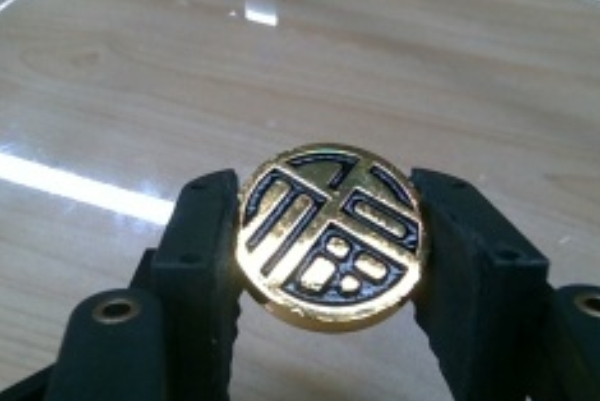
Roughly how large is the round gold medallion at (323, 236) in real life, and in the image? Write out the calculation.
Actual size ≈ 2.9 cm
Edges: (239, 229), (425, 246)
Size in the image = √((425 - 239)² + (246 - 229)²) = 187 px
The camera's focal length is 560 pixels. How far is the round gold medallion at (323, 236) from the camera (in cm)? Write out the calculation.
Distance from the camera = focal length × actual size / size in the image = 560 × 2.9 / 187 = 8.7 cm
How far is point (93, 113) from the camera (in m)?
0.182
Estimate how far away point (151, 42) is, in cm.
20.1
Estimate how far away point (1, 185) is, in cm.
16.6
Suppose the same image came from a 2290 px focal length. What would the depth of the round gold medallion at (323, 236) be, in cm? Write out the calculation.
Distance from the camera = focal length × actual size / size in the image = 2290 × 2.9 / 187 = 35.5 cm
